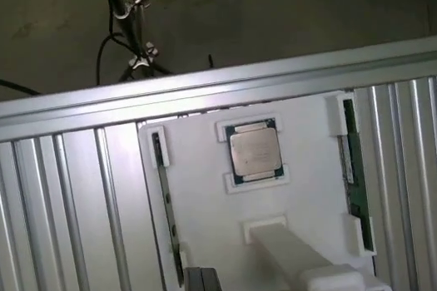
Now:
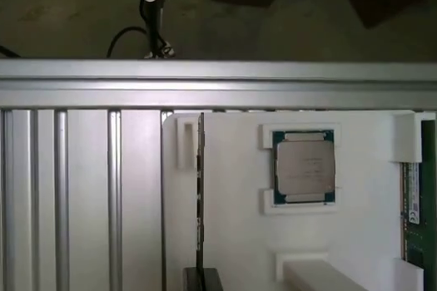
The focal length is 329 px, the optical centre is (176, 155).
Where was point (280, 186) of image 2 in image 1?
[236, 170]
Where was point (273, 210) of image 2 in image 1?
[235, 189]
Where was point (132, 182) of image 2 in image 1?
[122, 183]
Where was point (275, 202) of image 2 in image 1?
[236, 183]
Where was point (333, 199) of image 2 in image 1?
[282, 174]
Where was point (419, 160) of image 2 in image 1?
[346, 133]
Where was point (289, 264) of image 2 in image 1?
[253, 231]
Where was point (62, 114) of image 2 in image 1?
[59, 136]
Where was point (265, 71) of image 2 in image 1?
[214, 77]
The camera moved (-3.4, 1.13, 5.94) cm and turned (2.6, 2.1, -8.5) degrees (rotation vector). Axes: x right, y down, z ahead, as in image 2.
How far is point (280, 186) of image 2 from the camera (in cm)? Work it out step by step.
Same point in image 1: (236, 170)
Lens distortion: small
With the camera's turn undone = (236, 170) rotated by (-2.6, -2.1, 8.5) degrees = (220, 193)
Parallax in x = 220 − 280 = -60 px
Pixels from centre = 220 − 176 = 44 px
Depth = (focal length × move right − pixels from centre × move ahead) / parallax = (329 × (-3.4) − 44 × 5.94) / (-60) = (-1118.6 − 261.36) / (-60) = -1379.96 / (-60) = 23.0 cm
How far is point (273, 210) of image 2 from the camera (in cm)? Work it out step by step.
Same point in image 1: (235, 189)
Lens distortion: small
With the camera's turn undone = (235, 189) rotated by (-2.6, -2.1, 8.5) degrees = (216, 211)
Parallax in x = 216 − 273 = -57 px
Pixels from centre = 216 − 176 = 40 px
Depth = (focal length × move right − pixels from centre × move ahead) / parallax = (329 × (-3.4) − 40 × 5.94) / (-57) = (-1118.6 − 237.6) / (-57) = -1356.2 / (-57) = 23.8 cm
